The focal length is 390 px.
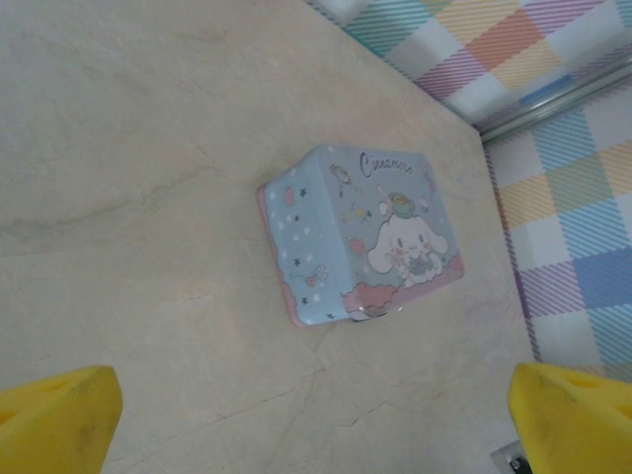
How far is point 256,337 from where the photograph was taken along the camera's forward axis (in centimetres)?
28.6

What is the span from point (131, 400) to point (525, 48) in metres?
0.71

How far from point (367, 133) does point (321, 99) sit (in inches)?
3.10

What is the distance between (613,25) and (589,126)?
0.17 metres

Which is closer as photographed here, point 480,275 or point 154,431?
point 154,431

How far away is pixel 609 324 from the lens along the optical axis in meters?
0.62

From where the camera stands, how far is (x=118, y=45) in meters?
0.28

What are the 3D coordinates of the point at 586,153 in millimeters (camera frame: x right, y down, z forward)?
(496, -152, 690)

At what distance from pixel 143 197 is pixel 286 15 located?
29.7cm

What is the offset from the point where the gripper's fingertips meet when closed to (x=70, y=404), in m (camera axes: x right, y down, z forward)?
(-0.048, -0.003, -0.018)

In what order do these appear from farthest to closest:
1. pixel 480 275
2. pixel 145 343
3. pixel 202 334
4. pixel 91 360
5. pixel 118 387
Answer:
pixel 480 275 → pixel 202 334 → pixel 145 343 → pixel 91 360 → pixel 118 387

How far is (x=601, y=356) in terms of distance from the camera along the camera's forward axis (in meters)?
0.62

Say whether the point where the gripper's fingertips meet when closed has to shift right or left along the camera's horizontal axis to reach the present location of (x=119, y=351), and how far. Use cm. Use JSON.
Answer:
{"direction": "left", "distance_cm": 11.0}

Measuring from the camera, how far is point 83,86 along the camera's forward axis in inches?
9.92

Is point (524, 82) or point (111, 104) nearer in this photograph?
point (111, 104)

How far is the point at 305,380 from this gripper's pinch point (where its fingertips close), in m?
0.23

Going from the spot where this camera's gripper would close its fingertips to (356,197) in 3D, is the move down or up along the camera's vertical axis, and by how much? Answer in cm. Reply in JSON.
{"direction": "up", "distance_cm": 6.5}

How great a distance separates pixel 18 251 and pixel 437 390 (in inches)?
15.68

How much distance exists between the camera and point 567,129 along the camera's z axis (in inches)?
28.33

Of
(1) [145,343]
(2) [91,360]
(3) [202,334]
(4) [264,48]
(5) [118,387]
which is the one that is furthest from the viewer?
(4) [264,48]

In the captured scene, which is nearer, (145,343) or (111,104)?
(145,343)

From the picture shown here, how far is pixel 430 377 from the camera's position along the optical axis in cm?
41.7

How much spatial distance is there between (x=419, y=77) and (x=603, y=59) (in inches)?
12.75

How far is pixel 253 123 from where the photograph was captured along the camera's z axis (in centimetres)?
34.8

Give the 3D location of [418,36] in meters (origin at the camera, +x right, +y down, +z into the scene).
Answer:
(0.158, -0.296, 0.564)

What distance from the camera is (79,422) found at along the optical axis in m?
0.08

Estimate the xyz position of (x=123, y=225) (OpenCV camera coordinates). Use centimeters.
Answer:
(-11.8, -0.8, 24.4)
